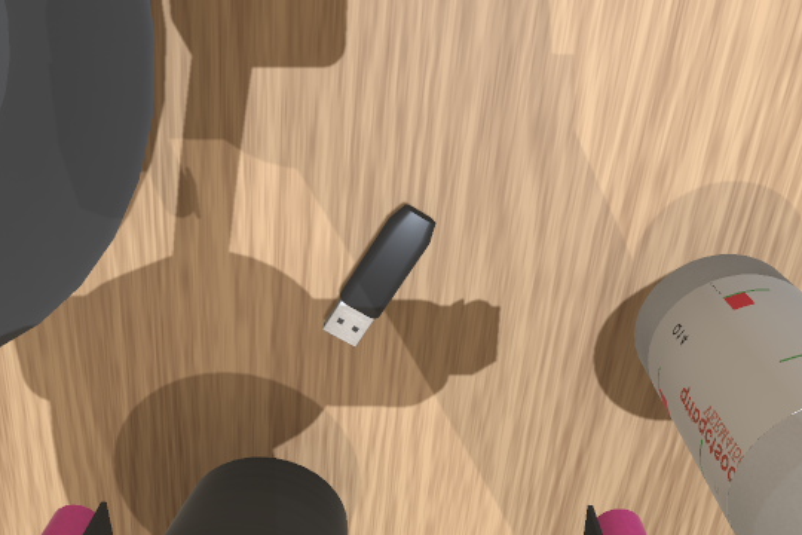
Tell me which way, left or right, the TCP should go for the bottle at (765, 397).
Right.
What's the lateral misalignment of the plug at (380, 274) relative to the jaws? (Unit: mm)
Right by 3 millimetres.
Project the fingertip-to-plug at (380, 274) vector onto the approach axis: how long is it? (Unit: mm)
95 millimetres.
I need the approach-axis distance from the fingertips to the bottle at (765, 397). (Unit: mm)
34 millimetres.
